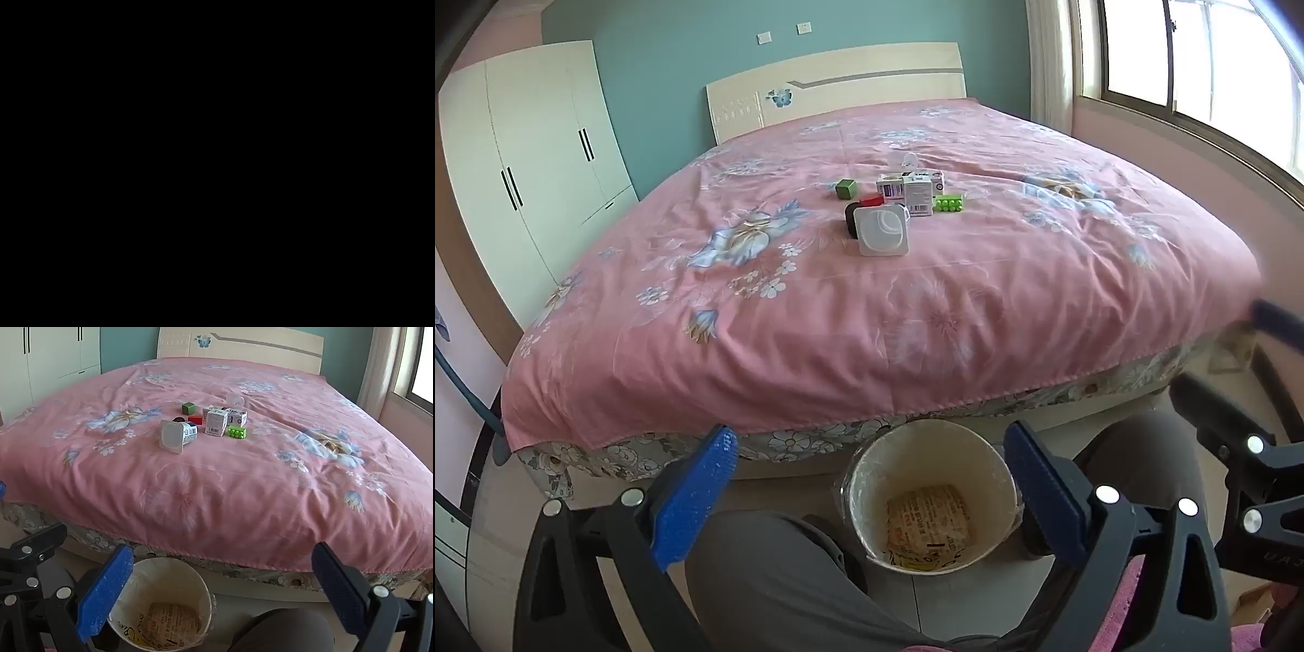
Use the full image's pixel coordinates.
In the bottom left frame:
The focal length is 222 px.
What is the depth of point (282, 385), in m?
1.288
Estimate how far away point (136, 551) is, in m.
0.510
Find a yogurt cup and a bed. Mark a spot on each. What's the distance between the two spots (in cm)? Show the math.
Yogurt cup: at (177, 435), depth ~ 43.5 cm
Bed: at (260, 501), depth ~ 38.7 cm
Offset across the image ~ 20.6 cm
Depth offset = 43.5 - 38.7 = 4.8 cm
Distance = sqrt(offset across the image**2 + depth offset**2) = sqrt(20.6**2 + 4.8**2) = 21.2 cm
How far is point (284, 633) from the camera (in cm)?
25.5
